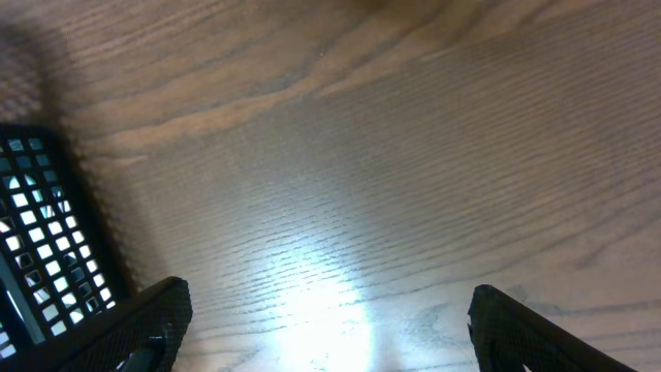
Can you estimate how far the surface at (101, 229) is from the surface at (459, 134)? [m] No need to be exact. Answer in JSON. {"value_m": 0.29}
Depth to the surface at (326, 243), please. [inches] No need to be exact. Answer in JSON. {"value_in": 10}
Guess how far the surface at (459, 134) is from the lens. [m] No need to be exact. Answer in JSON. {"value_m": 0.24}
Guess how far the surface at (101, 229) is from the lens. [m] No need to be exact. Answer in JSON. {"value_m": 0.27}
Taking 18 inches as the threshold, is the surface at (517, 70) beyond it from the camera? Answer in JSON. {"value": false}
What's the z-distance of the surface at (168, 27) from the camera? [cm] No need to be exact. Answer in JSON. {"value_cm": 24}
